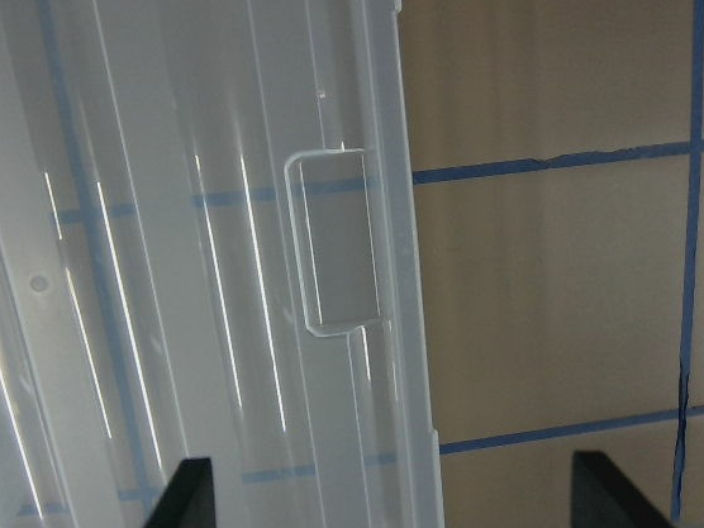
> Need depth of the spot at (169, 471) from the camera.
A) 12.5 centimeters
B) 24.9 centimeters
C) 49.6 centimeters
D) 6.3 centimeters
C
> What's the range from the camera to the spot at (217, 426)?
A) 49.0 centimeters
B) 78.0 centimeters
A
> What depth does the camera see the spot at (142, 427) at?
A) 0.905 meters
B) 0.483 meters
B
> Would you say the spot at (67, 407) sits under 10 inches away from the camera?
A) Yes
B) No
B
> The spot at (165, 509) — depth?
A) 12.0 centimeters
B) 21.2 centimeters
A
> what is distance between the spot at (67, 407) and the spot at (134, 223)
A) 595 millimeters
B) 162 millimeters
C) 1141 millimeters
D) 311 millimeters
B
